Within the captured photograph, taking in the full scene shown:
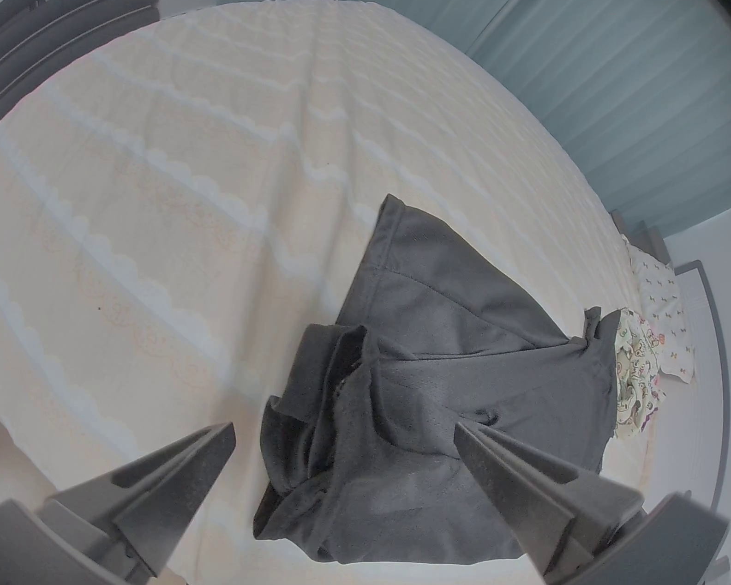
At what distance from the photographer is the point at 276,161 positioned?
0.535 feet

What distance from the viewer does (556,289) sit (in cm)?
30.3

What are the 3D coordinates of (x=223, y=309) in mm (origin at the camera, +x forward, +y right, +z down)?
(122, -81, 9)

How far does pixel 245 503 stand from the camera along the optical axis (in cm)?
9.3

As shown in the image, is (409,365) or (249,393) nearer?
(249,393)

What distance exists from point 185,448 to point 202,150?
19.9 cm

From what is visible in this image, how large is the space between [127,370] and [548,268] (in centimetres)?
45.8

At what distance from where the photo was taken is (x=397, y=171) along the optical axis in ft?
0.73

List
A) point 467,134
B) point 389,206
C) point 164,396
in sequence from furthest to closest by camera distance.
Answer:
point 467,134, point 389,206, point 164,396

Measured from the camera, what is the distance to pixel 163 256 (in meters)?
0.12

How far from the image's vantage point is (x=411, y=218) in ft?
0.64

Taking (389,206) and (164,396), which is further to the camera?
(389,206)

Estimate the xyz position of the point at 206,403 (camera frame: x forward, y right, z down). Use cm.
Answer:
(10.3, -8.4, 5.9)

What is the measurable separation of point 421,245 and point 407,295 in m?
0.05

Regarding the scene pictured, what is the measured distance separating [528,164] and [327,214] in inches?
19.75

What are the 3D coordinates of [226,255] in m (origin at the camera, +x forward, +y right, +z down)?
(0.133, -0.084, -0.024)

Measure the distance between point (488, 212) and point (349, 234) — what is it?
0.20m

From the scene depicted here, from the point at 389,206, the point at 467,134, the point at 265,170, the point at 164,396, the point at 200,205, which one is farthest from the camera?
the point at 467,134

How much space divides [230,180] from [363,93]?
8.80 inches

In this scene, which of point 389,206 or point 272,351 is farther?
point 389,206

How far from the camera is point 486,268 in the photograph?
0.22 m

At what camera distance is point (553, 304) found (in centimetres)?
28.5

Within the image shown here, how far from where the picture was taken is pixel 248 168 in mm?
158
